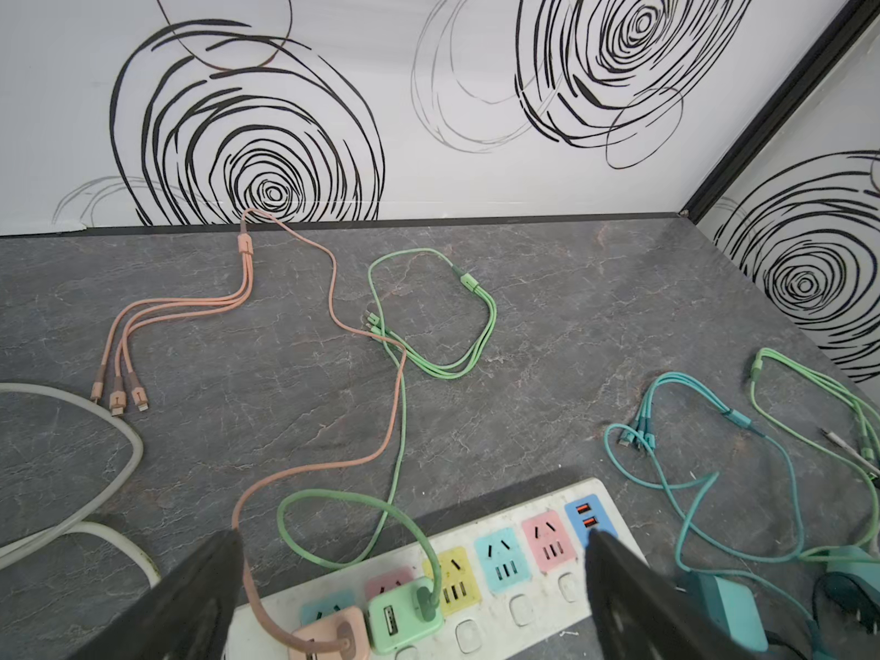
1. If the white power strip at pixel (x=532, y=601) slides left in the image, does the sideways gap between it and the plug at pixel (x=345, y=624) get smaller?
yes
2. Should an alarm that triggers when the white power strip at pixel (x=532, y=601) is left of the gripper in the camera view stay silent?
yes
